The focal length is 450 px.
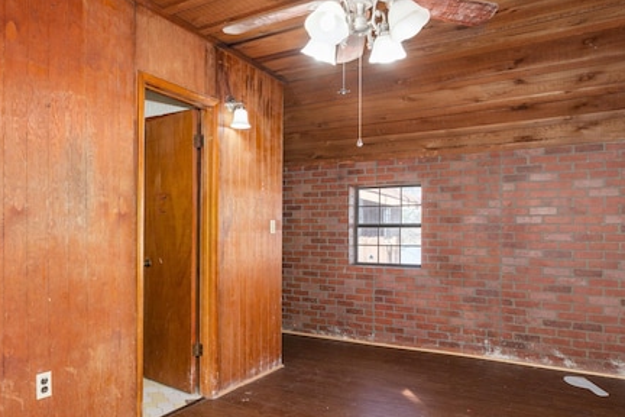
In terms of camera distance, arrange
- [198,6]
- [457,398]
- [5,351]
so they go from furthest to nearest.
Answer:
[457,398], [198,6], [5,351]

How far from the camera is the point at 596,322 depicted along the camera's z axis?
4.16 metres

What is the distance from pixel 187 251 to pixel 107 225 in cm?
98

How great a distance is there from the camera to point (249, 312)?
3.64 meters

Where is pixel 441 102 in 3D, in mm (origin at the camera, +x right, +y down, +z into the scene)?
(1112, -916, 4054)

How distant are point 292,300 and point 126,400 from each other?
10.3 feet

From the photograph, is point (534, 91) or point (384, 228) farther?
point (384, 228)

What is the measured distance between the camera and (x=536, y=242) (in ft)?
14.4

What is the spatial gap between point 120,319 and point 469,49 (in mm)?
2954

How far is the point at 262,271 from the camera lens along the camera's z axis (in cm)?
380

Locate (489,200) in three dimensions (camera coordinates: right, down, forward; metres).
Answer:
(1.73, -0.07, 4.58)

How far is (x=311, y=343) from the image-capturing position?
16.3 ft

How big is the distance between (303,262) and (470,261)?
6.32ft

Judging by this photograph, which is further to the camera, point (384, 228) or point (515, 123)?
point (384, 228)

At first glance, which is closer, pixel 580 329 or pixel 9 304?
pixel 9 304

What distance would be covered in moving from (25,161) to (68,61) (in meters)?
0.58

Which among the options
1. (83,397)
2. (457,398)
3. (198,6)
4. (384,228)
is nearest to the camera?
(83,397)

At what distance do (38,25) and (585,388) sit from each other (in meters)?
4.47

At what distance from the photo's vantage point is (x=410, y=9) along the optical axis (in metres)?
1.73

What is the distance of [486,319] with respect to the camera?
4.55m

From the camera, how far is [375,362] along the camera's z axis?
13.9 ft

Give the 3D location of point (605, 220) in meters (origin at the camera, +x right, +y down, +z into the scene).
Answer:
(2.57, 0.12, 4.17)

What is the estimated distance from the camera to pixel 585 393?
3588mm
